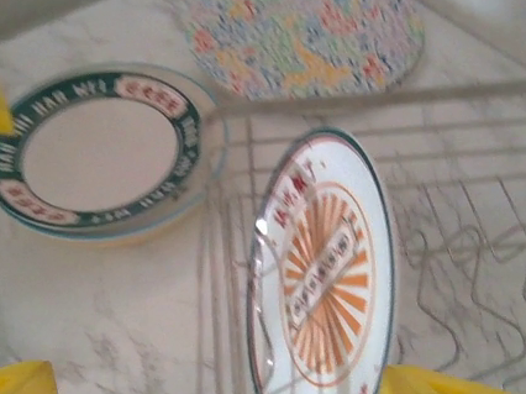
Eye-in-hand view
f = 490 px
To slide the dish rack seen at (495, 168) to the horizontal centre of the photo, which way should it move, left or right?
Left
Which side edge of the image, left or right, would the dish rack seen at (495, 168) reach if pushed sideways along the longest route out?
Left
